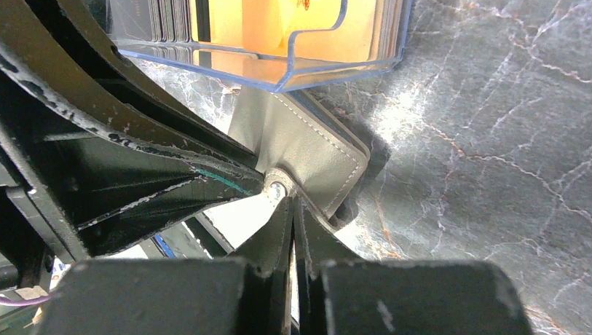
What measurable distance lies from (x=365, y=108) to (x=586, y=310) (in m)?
0.10

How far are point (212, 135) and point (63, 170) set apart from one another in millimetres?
57

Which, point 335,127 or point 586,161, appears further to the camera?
point 335,127

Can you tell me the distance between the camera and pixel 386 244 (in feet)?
0.47

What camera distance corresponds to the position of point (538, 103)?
9.3 centimetres

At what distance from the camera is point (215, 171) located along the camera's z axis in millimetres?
135

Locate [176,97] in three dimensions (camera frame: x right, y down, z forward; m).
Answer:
(-0.089, -0.053, 0.234)

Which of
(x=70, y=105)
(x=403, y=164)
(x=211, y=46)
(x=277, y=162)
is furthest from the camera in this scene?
(x=211, y=46)

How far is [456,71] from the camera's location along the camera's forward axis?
105 mm

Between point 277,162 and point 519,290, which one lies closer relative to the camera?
point 519,290

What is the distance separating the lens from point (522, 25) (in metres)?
0.09

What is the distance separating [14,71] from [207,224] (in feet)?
0.67

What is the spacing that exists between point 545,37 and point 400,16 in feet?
0.14

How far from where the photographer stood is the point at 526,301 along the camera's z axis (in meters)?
0.11

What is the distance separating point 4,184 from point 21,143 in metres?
0.02

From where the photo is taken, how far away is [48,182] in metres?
0.09

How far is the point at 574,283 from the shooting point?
0.10 meters

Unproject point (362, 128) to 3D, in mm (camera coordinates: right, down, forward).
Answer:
(29, -17, 135)

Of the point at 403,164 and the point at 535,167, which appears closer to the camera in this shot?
the point at 535,167

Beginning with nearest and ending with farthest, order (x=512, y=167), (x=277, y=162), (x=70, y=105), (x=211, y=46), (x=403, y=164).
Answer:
(x=70, y=105)
(x=512, y=167)
(x=403, y=164)
(x=277, y=162)
(x=211, y=46)

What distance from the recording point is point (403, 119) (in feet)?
0.40

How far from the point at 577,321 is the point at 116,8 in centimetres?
27.7

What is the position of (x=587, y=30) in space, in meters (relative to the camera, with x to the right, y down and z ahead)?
(0.077, -0.036, 0.082)
